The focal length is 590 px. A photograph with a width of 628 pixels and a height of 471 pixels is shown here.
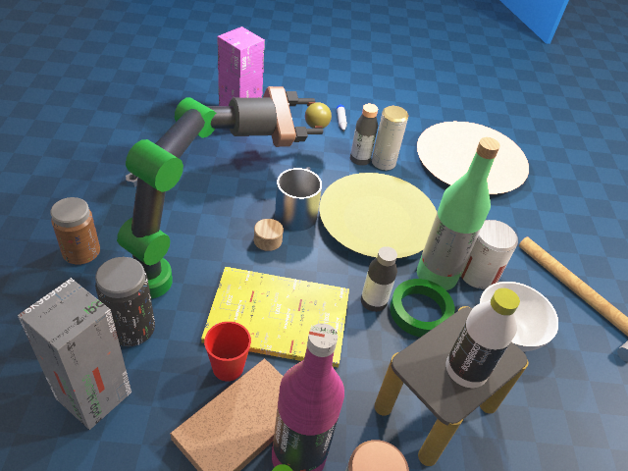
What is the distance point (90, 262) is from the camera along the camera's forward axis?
1010mm

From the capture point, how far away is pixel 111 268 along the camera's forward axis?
833 millimetres

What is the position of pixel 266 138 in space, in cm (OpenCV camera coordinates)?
(-10.5, -21.2, 129.1)

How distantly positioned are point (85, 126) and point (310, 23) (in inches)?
28.77

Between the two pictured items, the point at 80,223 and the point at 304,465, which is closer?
the point at 304,465

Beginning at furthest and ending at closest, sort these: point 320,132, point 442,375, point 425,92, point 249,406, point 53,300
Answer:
point 425,92 > point 320,132 > point 249,406 > point 442,375 > point 53,300

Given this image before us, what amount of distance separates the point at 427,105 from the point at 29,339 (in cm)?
105.7

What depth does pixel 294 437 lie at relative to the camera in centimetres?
69.5

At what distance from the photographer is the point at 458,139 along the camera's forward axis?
53.22 inches

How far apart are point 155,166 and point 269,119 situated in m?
0.358

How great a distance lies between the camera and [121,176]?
1164 millimetres

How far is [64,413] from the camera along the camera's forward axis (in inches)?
32.48

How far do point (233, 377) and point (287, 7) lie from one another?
1.219m

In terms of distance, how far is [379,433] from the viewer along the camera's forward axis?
85.3cm

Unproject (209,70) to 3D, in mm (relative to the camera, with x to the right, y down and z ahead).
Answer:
(-258, -409, 1453)

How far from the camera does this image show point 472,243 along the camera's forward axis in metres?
0.969

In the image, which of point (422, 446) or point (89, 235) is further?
point (89, 235)
